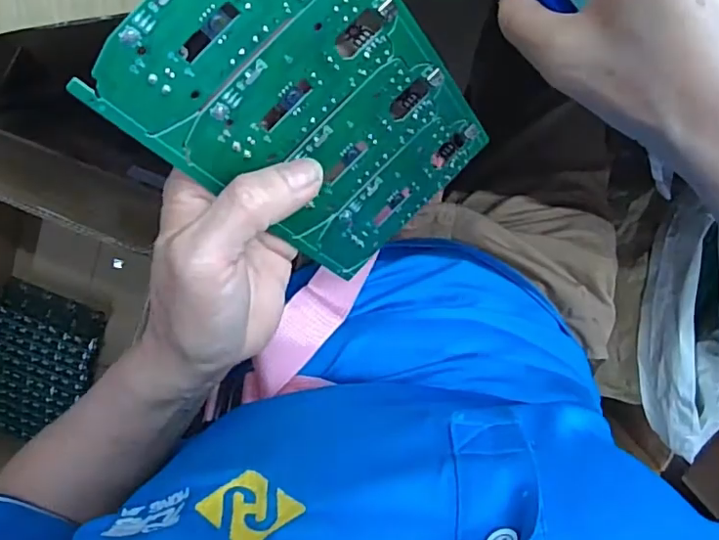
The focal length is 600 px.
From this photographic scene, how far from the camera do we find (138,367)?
0.255 meters

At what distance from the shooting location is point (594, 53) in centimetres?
17.1

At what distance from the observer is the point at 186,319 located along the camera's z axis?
0.226 metres

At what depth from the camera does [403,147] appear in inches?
11.03

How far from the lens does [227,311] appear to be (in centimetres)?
23.0
